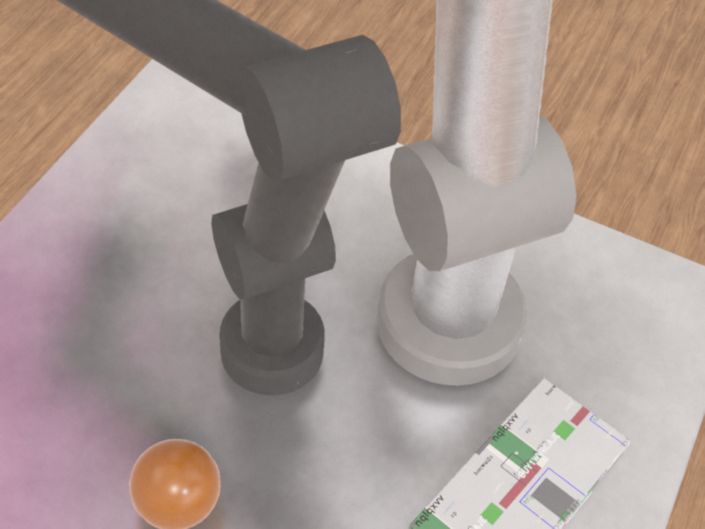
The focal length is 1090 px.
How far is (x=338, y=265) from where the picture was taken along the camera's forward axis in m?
0.98

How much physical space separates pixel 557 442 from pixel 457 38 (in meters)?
0.34

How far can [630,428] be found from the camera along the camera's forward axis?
899mm

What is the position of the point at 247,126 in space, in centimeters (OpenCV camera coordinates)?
(-6.1, -7.9, 62.7)

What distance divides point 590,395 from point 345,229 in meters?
0.27

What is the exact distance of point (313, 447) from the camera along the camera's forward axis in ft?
2.85

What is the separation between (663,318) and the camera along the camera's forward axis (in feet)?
3.18

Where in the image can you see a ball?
(174, 484)

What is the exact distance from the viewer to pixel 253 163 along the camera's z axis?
1.05 metres

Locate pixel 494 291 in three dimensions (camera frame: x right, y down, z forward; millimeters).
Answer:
(113, 21, 862)

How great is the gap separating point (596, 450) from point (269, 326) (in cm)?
27.6

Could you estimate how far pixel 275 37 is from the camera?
2.030ft

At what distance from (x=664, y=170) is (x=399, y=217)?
1618mm

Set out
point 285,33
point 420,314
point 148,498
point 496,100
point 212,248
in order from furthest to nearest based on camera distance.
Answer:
point 285,33 > point 212,248 > point 420,314 > point 148,498 > point 496,100

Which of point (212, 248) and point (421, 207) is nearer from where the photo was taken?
point (421, 207)

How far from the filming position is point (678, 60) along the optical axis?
253.3cm

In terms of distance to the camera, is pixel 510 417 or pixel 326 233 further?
pixel 510 417

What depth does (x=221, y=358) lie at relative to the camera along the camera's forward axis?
904 millimetres
